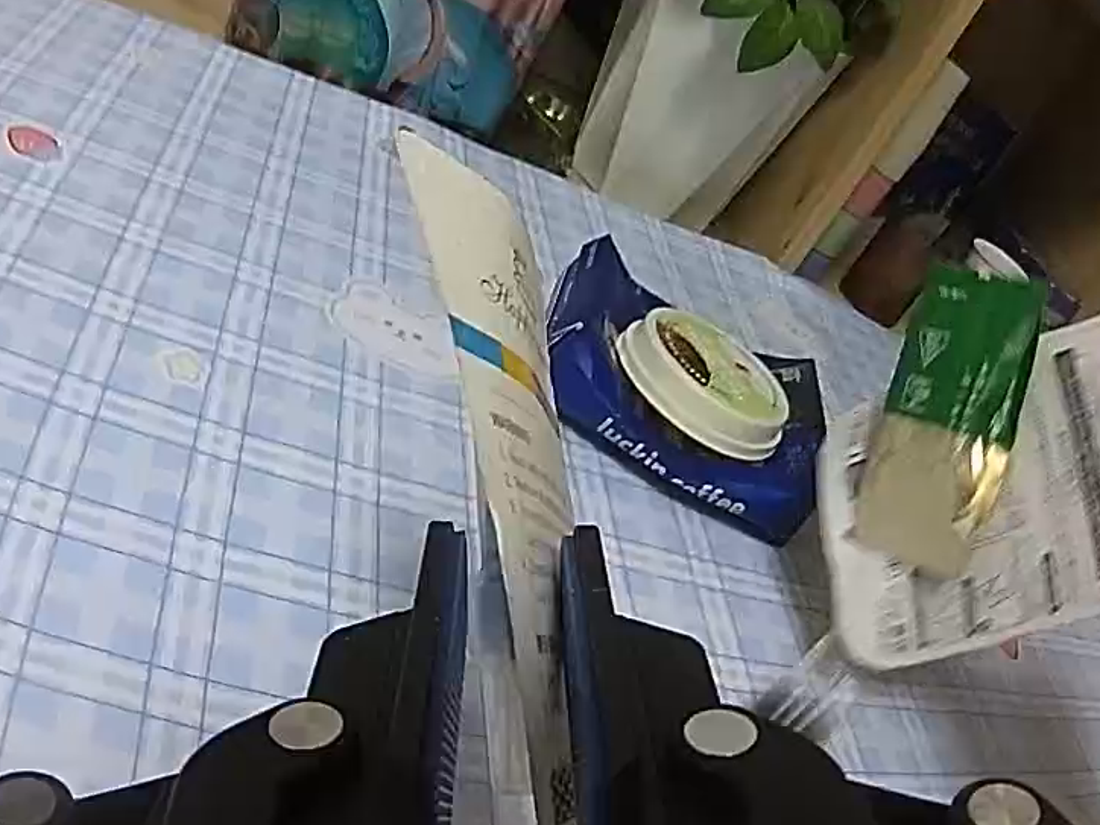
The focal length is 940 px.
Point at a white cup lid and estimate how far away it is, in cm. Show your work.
Pixel: (698, 379)
Endpoints: (634, 324), (778, 448)
Span in pixels = sqrt((778 - 634)**2 + (448 - 324)**2) = 190 px
Physical span ~ 8.7 cm
Distance from the camera = focal length * physical span / span in pixels = 940 * 8.7 / 190 = 43.0 cm
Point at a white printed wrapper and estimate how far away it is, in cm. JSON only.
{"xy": [1047, 500], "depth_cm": 29.1}
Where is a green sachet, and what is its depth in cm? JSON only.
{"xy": [964, 363], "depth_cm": 31.7}
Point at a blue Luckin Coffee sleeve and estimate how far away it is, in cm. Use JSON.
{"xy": [690, 477], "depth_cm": 39.7}
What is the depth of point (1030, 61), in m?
0.96
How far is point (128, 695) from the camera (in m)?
0.22
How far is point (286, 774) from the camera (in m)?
0.07
